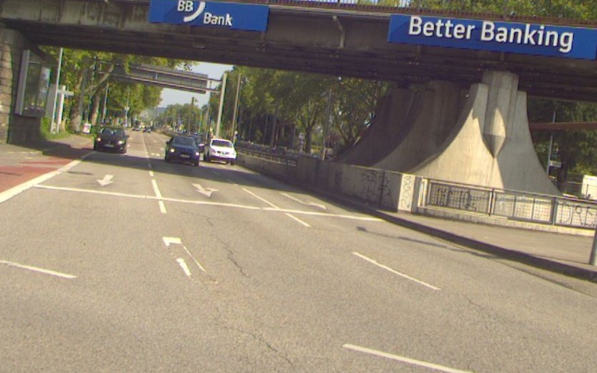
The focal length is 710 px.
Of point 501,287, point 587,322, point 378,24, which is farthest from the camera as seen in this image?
point 378,24

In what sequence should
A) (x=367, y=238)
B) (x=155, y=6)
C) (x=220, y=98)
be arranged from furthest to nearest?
(x=220, y=98) > (x=155, y=6) > (x=367, y=238)

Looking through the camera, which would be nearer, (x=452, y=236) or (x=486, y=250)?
(x=486, y=250)

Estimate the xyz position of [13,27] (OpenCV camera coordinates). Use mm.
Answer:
(-13152, -7092, 33631)

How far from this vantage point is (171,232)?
38.3 feet

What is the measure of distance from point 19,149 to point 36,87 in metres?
6.65

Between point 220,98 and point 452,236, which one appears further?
point 220,98

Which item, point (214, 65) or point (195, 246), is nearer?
point (195, 246)

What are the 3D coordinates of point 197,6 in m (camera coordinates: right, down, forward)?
(-3.67, -6.44, 26.38)

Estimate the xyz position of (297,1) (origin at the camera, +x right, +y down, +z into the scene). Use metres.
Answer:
(0.01, -6.50, 25.80)

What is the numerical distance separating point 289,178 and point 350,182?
10141mm

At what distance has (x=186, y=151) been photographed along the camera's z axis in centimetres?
3855

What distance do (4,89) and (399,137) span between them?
55.0 ft

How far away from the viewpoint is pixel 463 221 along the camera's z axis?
19.3 meters

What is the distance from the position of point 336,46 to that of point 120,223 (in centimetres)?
1521

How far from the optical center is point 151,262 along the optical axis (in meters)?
8.73

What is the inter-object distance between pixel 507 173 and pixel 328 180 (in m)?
7.20

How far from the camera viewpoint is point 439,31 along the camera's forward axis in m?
22.8

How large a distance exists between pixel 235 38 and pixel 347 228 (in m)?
13.2

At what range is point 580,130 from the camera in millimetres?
45667

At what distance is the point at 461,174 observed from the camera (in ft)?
75.1

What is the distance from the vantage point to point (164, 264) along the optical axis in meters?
8.77

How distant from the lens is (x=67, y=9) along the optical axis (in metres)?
30.2
